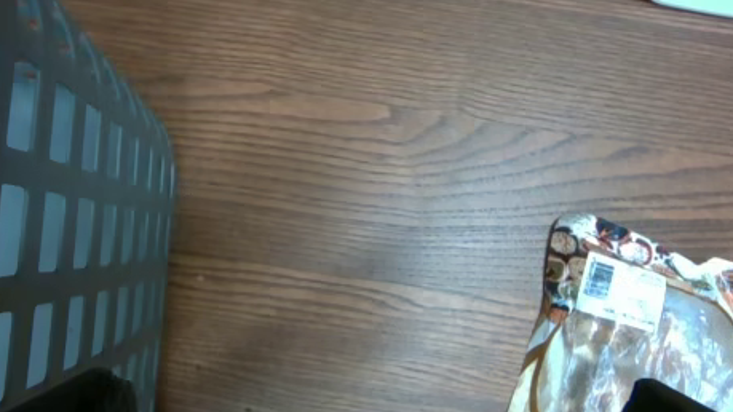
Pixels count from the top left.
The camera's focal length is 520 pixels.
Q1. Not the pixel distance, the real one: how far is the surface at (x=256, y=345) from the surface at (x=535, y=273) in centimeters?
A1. ~19.8 centimetres

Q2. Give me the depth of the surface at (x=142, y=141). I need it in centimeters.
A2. ~27.2 centimetres

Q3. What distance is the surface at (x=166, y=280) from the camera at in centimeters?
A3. ~34.6 centimetres

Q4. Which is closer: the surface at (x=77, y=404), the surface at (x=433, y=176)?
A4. the surface at (x=77, y=404)

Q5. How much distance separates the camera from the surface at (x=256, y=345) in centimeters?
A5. ~34.9 centimetres

